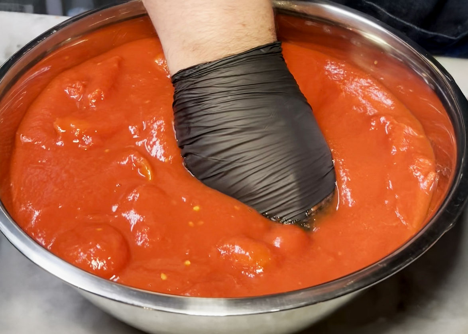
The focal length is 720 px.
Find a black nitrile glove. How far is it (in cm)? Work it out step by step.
Pixel: (252, 133)
Endpoints: (199, 66), (311, 207)
Span in the image = √((311 − 199)² + (207 − 66)²) = 180 px
Real span ≈ 12.5 cm
Distance from the camera = focal length × real span / span in the image = 720 × 12.5 / 180 = 50.0 cm
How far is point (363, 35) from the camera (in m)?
0.562
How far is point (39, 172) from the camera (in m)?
0.502
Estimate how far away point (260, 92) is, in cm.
50.3
